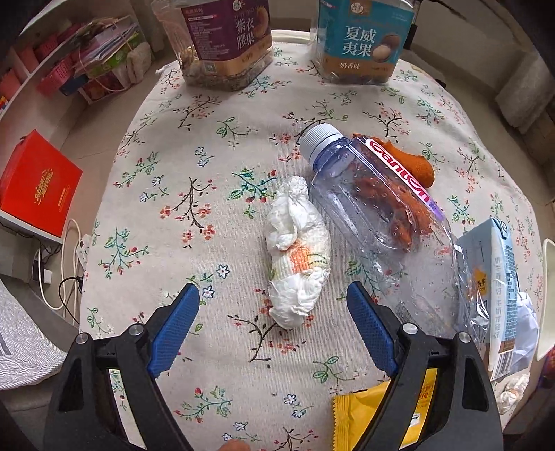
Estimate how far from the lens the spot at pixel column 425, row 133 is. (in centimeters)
17
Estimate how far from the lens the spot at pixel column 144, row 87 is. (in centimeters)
64
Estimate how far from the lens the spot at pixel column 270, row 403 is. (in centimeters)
11
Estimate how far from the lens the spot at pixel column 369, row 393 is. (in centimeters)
11
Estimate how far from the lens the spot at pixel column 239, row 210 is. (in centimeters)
16
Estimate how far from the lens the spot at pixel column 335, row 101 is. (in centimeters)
18
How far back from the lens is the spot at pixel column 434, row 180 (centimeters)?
15
